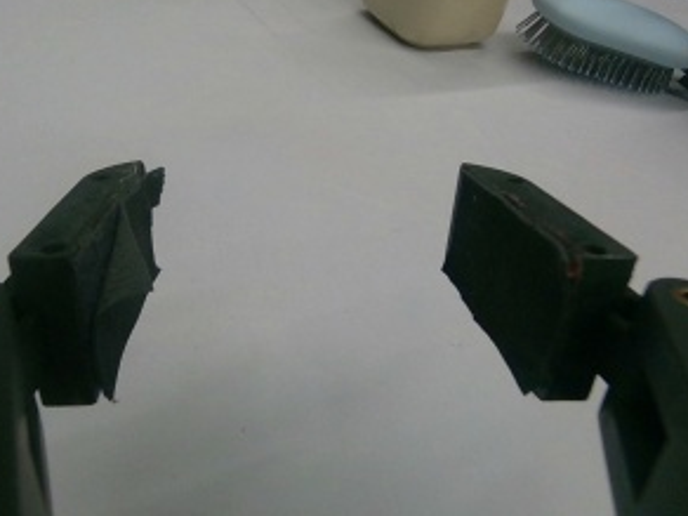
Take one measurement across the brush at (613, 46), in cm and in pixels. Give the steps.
Real size: about 5.2 cm
Opposite edges: (602, 80), (629, 2)
Size in the image = sqrt((629 - 602)^2 + (80 - 2)^2) = 83 px
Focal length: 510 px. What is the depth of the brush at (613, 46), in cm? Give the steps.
Distance = focal length * real size / size in the image = 510 * 5.2 / 83 = 32.0 cm
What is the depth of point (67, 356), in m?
0.079
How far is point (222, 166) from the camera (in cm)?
22.1
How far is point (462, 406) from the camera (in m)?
0.154
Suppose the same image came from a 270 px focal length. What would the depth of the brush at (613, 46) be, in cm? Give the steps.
Distance = focal length * real size / size in the image = 270 * 5.2 / 83 = 16.9 cm
